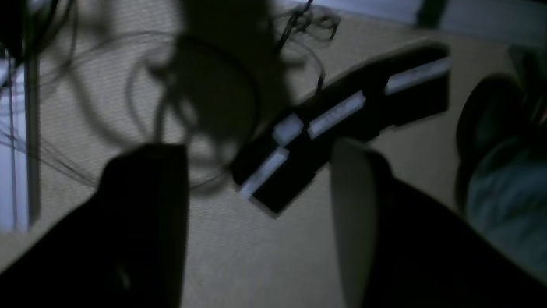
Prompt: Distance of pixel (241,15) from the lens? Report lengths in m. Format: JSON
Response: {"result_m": 0.476}

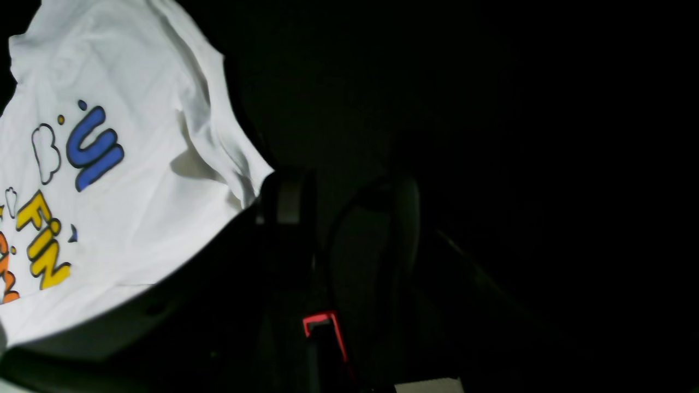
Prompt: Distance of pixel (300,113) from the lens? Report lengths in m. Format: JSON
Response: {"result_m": 0.241}

